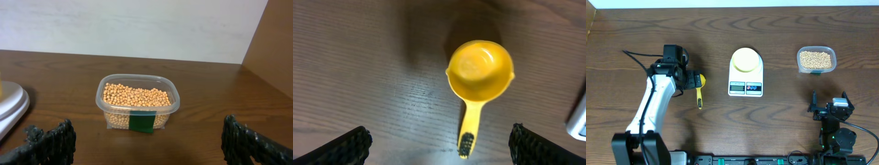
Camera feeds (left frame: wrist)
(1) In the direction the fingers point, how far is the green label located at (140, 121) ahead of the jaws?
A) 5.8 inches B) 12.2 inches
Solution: A
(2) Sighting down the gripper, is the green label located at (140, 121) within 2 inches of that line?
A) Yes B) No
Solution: B
